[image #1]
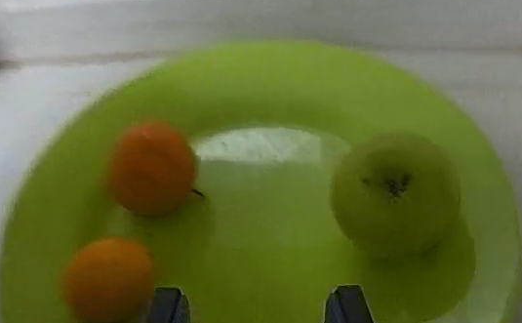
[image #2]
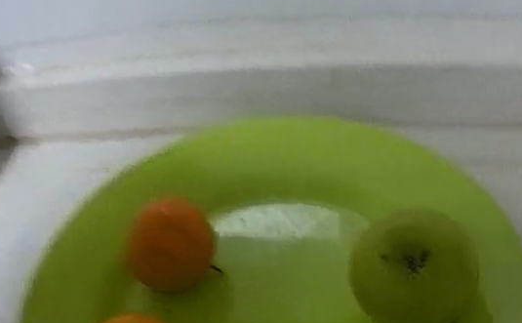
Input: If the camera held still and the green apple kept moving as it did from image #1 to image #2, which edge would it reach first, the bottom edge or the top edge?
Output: the bottom edge
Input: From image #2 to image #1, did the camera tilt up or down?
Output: down
